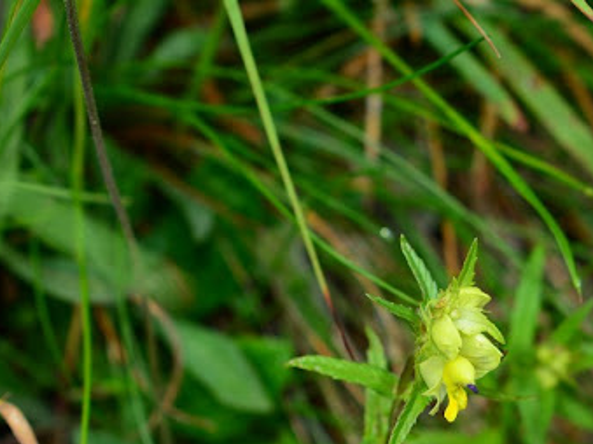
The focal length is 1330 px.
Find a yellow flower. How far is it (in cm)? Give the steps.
Position in the image: (455, 345)
Edge pixels: (446, 420), (462, 273)
Apparent span = √((462 - 446)² + (420 - 273)²) = 148 px
Real span ≈ 2.6 cm
Depth = focal length × real span / apparent span = 1330 × 2.6 / 148 = 23.4 cm
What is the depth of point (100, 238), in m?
0.35
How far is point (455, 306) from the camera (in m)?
0.23
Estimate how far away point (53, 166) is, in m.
0.35
